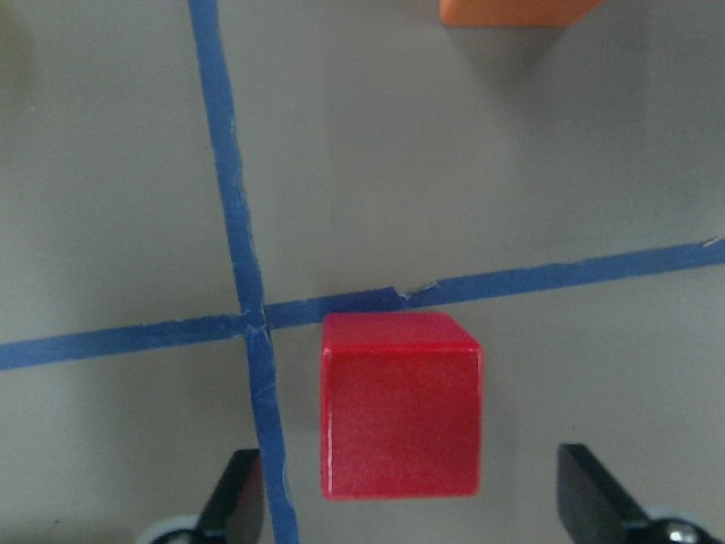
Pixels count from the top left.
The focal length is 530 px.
Query: Determine whether the red block near 401,373 is wider than 30 mm. (yes/no)
Result: Yes
Query: i need the depth for the red block near 401,373
Roughly is fine.
Result: 153 mm
